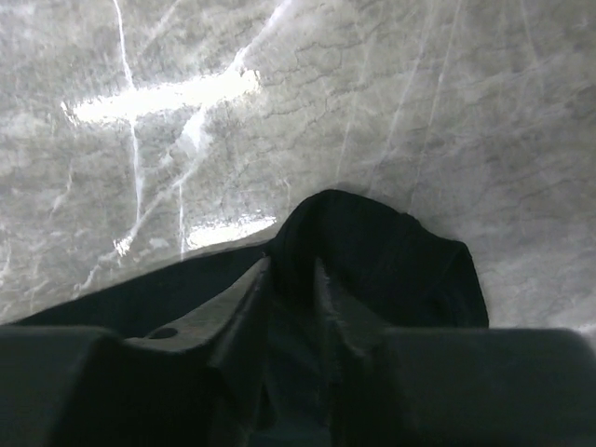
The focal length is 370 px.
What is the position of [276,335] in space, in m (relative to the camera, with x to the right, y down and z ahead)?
(-0.014, 0.053, 0.171)

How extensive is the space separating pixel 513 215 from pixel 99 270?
0.631ft

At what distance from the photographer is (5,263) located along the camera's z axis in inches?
7.27

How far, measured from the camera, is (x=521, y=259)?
0.512 feet

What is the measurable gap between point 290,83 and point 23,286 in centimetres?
17.3

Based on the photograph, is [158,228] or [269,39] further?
[158,228]

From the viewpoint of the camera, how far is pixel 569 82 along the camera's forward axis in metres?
0.130

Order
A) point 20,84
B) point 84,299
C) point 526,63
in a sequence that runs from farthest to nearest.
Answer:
point 84,299 → point 20,84 → point 526,63

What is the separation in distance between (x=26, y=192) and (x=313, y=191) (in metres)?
0.134

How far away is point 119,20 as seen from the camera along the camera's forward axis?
0.449 ft

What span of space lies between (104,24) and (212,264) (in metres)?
0.106

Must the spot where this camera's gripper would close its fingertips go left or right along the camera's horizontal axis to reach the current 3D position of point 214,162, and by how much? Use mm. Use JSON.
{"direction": "left", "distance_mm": 33}

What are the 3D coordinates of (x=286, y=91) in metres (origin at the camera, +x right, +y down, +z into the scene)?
(-0.007, -0.050, 0.141)

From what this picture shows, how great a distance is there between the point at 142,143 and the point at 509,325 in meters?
0.184

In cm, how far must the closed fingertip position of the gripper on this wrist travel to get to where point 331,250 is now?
1.8

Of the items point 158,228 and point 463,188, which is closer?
point 463,188

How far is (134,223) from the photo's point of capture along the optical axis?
0.169 meters

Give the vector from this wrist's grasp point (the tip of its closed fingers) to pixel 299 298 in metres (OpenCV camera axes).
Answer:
(0.003, 0.015, 0.012)

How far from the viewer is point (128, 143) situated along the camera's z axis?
15.5 cm

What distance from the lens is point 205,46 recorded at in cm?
13.7

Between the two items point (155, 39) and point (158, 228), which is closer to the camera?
point (155, 39)

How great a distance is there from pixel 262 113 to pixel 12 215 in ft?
0.436

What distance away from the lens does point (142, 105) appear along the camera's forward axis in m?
0.148

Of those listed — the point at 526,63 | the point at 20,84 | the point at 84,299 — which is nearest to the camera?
the point at 526,63

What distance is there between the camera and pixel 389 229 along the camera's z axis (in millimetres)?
151

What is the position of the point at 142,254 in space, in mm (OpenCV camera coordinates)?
(-78, 16, 174)

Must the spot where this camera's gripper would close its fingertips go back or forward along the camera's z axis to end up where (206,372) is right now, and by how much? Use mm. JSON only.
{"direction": "back", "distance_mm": 91}
